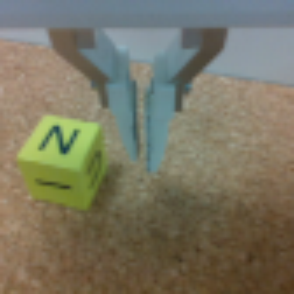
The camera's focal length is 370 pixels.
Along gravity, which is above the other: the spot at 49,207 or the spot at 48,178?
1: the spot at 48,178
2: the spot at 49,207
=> 1: the spot at 48,178
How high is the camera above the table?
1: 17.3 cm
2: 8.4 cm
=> 1: 17.3 cm
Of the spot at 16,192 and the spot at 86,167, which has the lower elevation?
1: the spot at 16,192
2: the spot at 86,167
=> 1: the spot at 16,192
